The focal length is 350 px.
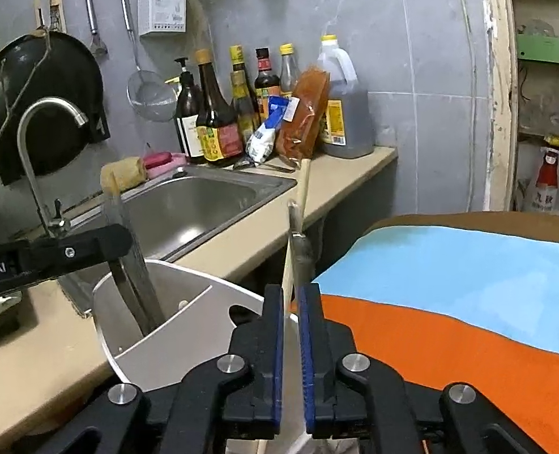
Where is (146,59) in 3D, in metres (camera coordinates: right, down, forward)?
(-0.343, -0.424, 0.769)

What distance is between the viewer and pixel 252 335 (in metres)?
0.09

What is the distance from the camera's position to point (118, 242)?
17.8cm

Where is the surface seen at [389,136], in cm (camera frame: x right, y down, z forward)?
(23.7, -19.3, 70.7)

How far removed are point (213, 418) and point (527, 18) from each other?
204.1 centimetres

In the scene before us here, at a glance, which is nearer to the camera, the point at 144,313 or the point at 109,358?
the point at 109,358

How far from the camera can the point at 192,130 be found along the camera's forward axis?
77.4cm

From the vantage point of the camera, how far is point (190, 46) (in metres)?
0.84

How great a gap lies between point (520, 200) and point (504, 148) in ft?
4.08

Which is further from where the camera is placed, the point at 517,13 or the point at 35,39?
the point at 517,13

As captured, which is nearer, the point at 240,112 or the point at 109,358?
the point at 109,358

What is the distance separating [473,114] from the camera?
0.57m

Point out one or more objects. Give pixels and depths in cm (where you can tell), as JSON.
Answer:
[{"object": "white plastic utensil holder", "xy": [170, 334], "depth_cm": 17.7}, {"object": "faucet", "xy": [25, 142]}]

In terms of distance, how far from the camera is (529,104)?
1403 millimetres

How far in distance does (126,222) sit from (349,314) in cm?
20.6

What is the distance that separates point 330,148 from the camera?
2.301 ft

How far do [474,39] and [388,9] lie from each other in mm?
183

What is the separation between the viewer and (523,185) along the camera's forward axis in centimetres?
151.6
